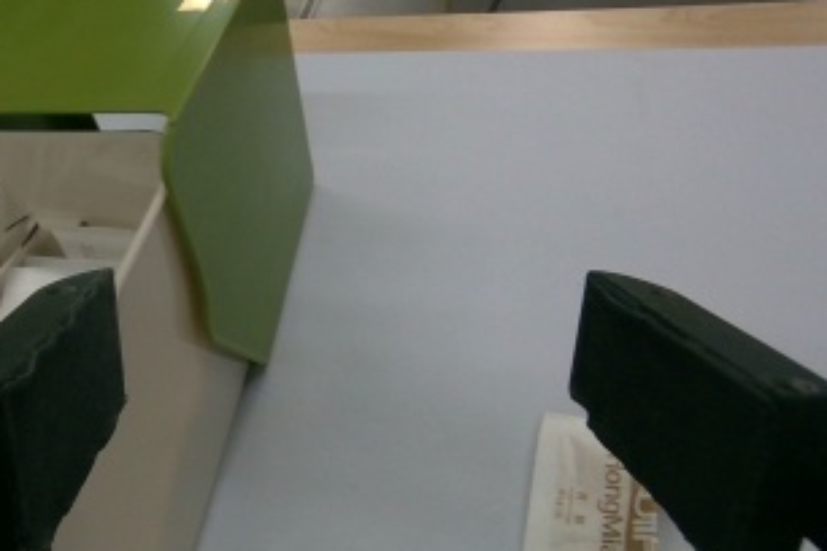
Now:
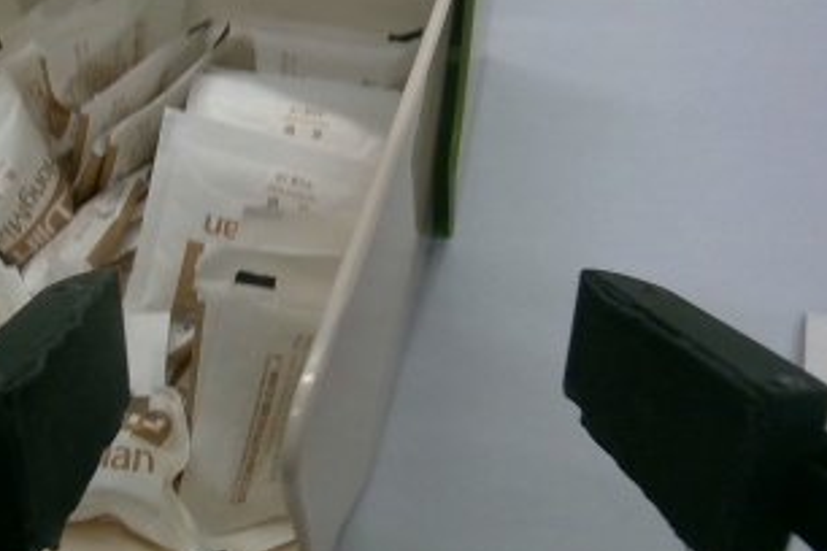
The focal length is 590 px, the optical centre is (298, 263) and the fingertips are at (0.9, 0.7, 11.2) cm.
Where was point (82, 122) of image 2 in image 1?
out of view
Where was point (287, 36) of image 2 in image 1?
[81, 234]
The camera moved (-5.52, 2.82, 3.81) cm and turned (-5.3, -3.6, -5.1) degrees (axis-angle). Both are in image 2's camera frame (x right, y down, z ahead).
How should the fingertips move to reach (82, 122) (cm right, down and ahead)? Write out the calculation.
Same point in image 1: out of view, so can't triangulate
Depth by eye ≈ 16.7 cm
Right of the camera = (x - centre x) * depth / focal length = (82 - 298) * 16.7 / 590 = -6.1 cm
Down from the camera = (y - centre y) * depth / focal length = (122 - 263) * 16.7 / 590 = -4.0 cm
From the fingertips = (right, down, depth) - fingertips = (-6.1, -4.0, 16.7) - (0.9, 0.7, 11.2) = (-7.0, -4.7, 5.5) cm
Between the fingers? no
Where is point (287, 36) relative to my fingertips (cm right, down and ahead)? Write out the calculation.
Same point in image 1: (81, 234)
Lens distortion: small
Corrected for the turn = (81, 234) rotated by (5.3, 3.6, 5.1) degrees = (126, 163)
Parallax in x = 126 - 287 = -161 px
Pixels from centre = 126 - 298 = -172 px
Depth = (focal length * move right - pixels from centre * move ahead) / parallax = (590 * (-5.52) - (-172) * 3.81) / (-161) = (-3256.8 - (-655.32)) / (-161) = -2601.48 / (-161) = 16.2 cm
Right of the camera = (x - centre x) * depth / focal length = (287 - 298) * 16.2 / 590 = -0.3 cm
Down from the camera = (y - centre y) * depth / focal length = (36 - 263) * 16.2 / 590 = -6.2 cm
From the fingertips = (right, down, depth) - fingertips = (-0.3, -6.2, 16.2) - (0.9, 0.7, 11.2) = (-1.2, -6.9, 5.0) cm
Between the fingers? no
